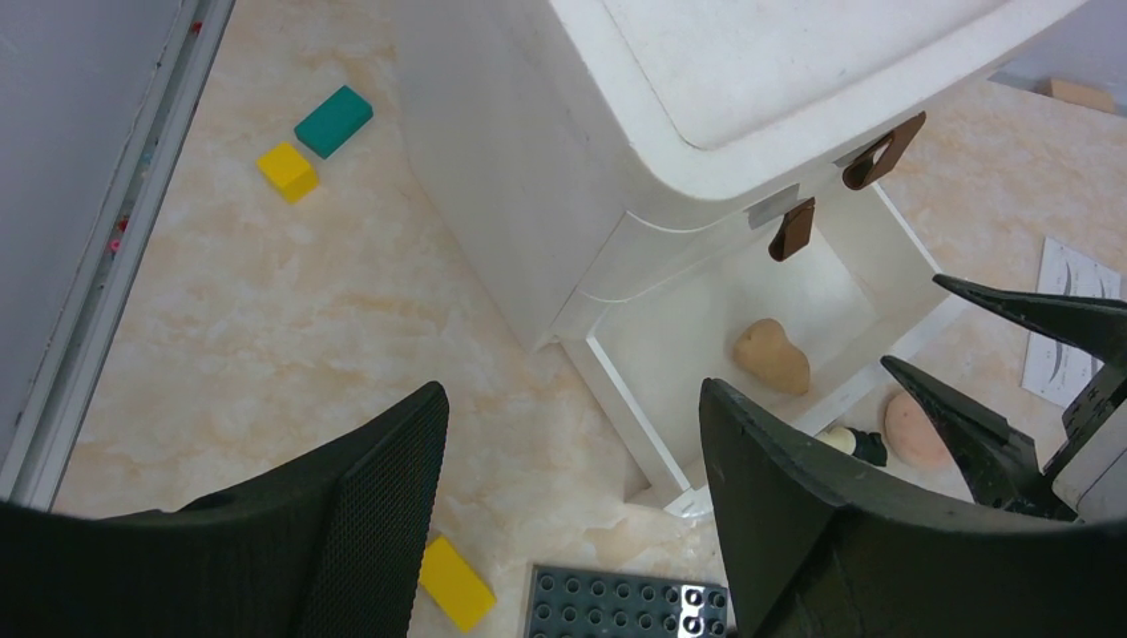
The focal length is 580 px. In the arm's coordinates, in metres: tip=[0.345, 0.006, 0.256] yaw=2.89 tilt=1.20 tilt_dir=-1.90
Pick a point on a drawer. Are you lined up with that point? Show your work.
Drawer: at (851, 295)
Spot straight below the gripper: (500, 464)
Offset right in the picture: about 0.266 m
Offset up in the picture: about 0.132 m
Picture right, in the arm's axes = (cos(yaw), sin(yaw)) = (cos(2.89), sin(2.89)) = (-0.969, 0.249)
Picture up, in the arm's axes = (-sin(yaw), cos(yaw)) = (-0.249, -0.969)
Move = offset right * picture right + offset up * picture up = 0.266 * (-0.969, 0.249) + 0.132 * (-0.249, -0.969) = (-0.291, -0.062) m
Target = tip + move = (0.345, 0.006) + (-0.291, -0.062) = (0.054, -0.056) m
Distance to move = sqrt((-0.291)^2 + (-0.062)^2) = 0.298 m
Lined up (within 0.02 m)? 0.298 >= 0.02, so no
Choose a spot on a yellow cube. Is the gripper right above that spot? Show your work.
Yellow cube: at (291, 173)
Spot straight below the gripper: (500, 464)
Offset right in the picture: about -0.146 m
Offset up in the picture: about 0.177 m
Picture right, in the arm's axes = (cos(yaw), sin(yaw)) = (cos(2.89), sin(2.89)) = (-0.969, 0.249)
Picture up, in the arm's axes = (-sin(yaw), cos(yaw)) = (-0.249, -0.969)
Move = offset right * picture right + offset up * picture up = -0.146 * (-0.969, 0.249) + 0.177 * (-0.249, -0.969) = (0.097, -0.208) m
Target = tip + move = (0.345, 0.006) + (0.097, -0.208) = (0.442, -0.202) m
Distance to move = sqrt(0.097^2 + (-0.208)^2) = 0.230 m
Lined up (within 0.02 m)? 0.230 >= 0.02, so no
